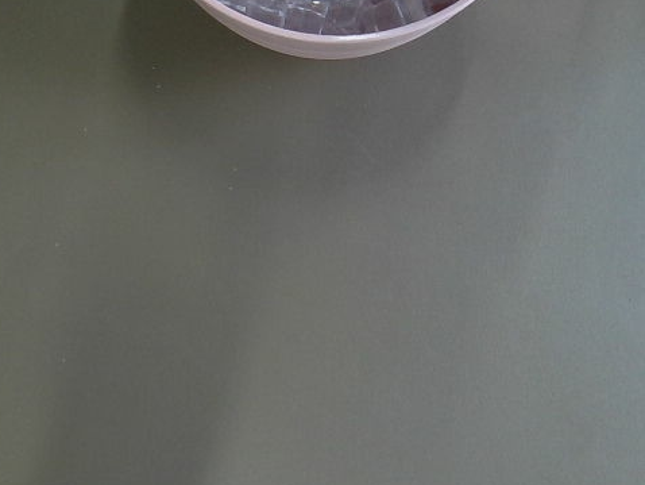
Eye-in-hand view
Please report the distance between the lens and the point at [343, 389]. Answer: Roughly 13.7 inches
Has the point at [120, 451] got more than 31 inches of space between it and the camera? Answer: No
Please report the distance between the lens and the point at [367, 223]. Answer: Roughly 14.0 inches
